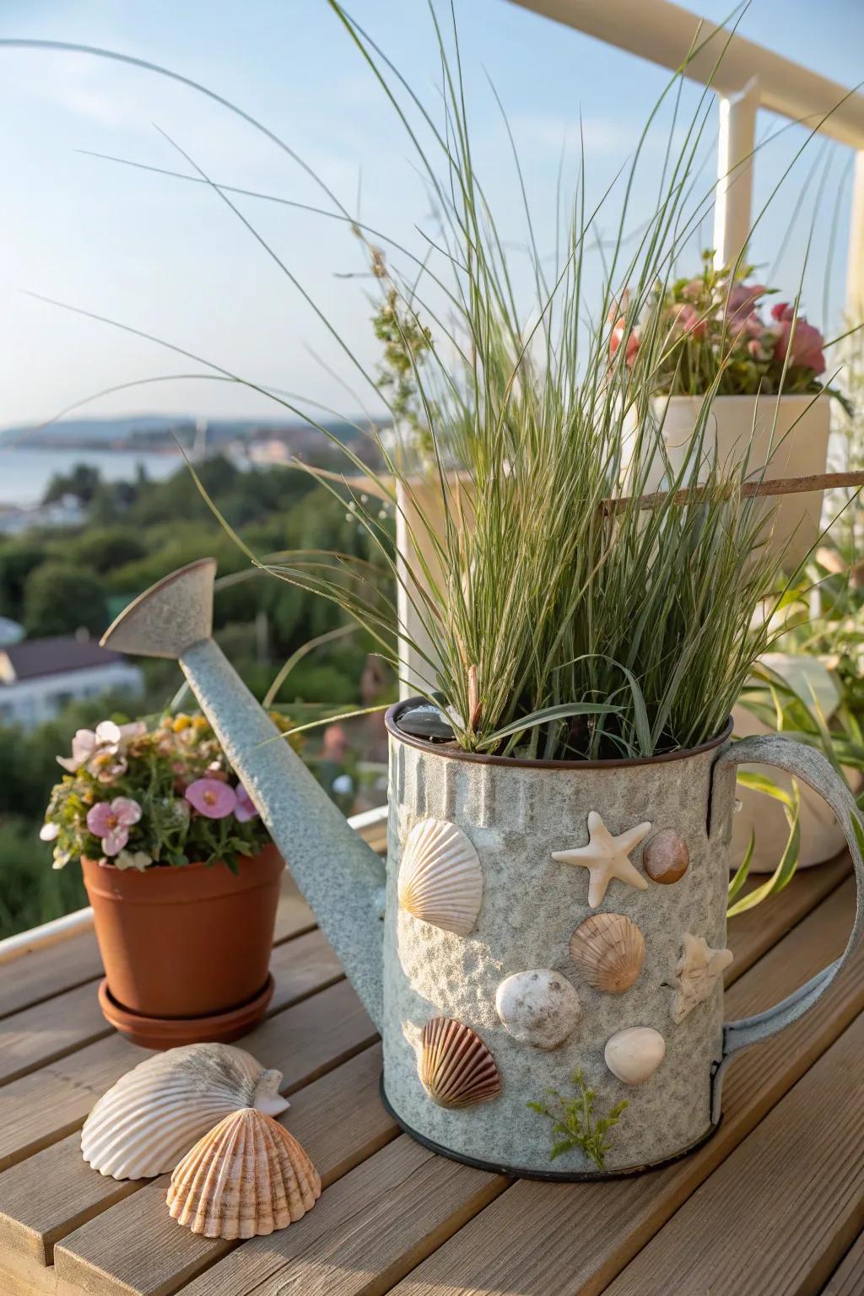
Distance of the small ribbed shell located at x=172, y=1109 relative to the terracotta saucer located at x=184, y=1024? About 105 mm.
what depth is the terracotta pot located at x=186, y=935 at About 958 mm.
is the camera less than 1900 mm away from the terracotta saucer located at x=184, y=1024 Yep.
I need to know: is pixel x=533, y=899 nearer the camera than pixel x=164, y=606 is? Yep.
